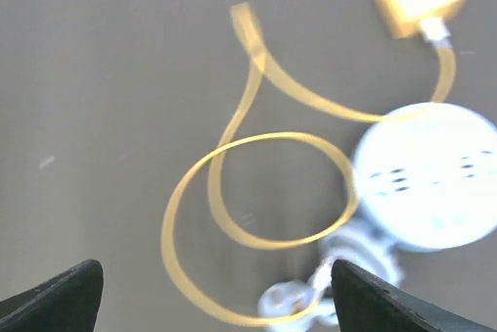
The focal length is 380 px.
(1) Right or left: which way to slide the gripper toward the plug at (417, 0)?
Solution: I'm going with right.
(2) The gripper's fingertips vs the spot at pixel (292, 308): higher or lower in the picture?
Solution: The gripper's fingertips are higher in the picture.
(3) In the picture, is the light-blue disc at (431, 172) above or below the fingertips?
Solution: In the picture, the light-blue disc at (431, 172) is above the fingertips.
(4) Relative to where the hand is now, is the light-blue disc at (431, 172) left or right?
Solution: I'd say right.
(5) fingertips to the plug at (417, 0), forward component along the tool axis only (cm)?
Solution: Approx. 21.5 cm.
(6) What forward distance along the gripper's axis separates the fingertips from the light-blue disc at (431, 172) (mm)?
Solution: 100 mm from the fingertips.
